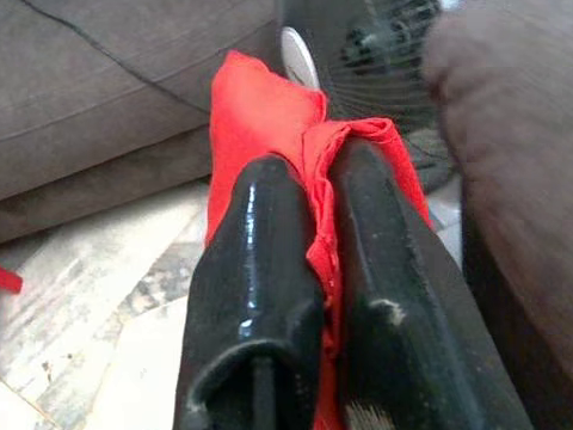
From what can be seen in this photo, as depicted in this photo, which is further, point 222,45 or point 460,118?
point 222,45

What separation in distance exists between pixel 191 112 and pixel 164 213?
304 millimetres

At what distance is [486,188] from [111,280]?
0.82m

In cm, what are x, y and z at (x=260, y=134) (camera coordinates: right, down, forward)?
(-0.5, -1.7, 9.9)

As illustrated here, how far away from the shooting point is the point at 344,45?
48.8 cm

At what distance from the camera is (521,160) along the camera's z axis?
219 mm

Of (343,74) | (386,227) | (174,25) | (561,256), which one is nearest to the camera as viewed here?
(386,227)

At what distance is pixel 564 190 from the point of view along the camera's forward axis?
0.20m

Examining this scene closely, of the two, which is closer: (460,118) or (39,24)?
(460,118)

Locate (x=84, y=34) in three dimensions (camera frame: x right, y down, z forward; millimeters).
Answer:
(-293, -262, 676)

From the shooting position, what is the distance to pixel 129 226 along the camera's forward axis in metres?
0.98

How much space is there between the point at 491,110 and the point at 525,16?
4.7 centimetres

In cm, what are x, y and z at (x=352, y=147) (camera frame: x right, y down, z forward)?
(1.1, -1.1, 7.9)

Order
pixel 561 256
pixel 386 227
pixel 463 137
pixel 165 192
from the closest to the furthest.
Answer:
1. pixel 386 227
2. pixel 561 256
3. pixel 463 137
4. pixel 165 192

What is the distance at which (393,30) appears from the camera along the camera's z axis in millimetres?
435

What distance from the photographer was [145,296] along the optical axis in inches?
34.59

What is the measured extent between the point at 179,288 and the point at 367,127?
0.83 m

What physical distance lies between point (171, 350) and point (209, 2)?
546 millimetres

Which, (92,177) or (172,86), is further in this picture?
(92,177)

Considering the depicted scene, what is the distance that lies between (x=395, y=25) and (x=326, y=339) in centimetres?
41.6

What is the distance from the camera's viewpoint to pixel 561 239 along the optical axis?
0.674ft

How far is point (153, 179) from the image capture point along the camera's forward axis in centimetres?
87.7

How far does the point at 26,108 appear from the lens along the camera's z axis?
2.295 feet
